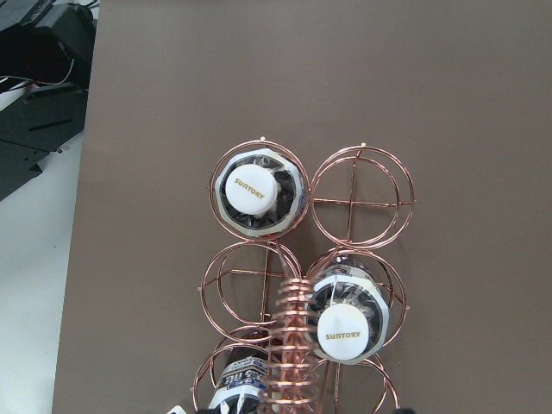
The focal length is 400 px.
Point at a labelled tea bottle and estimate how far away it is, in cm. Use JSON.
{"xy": [351, 319], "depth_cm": 23.6}
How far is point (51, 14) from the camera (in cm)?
46.2
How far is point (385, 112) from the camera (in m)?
0.448
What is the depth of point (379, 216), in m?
0.445
